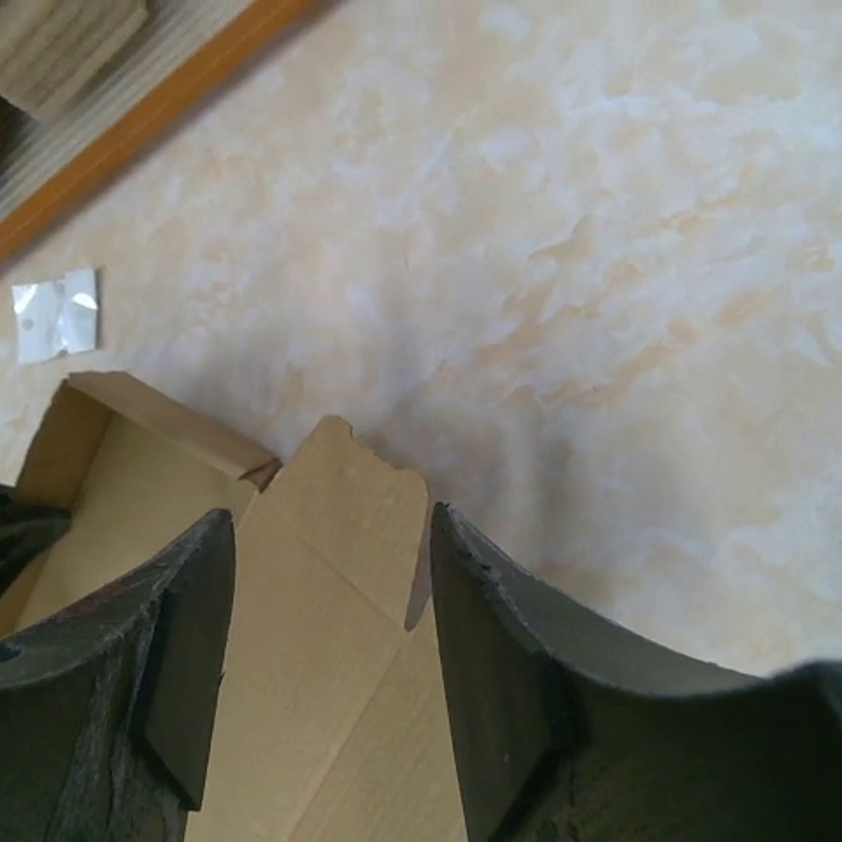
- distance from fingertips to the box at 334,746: 0.17 m
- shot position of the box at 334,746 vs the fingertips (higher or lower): lower
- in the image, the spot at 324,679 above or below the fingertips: below
